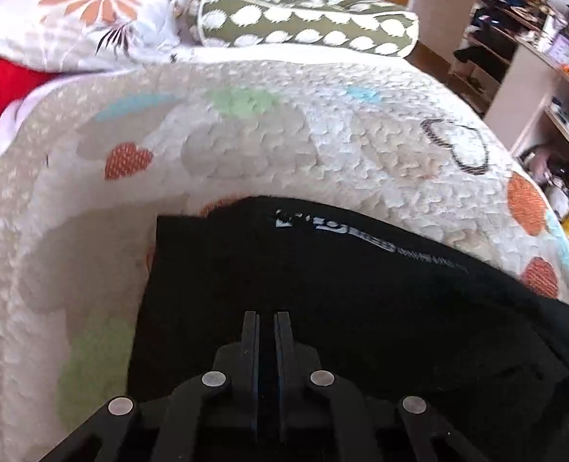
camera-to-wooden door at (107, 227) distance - Wooden door not visible
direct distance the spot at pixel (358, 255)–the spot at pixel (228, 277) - 8 cm
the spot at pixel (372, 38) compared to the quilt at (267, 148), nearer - The quilt at (267, 148)
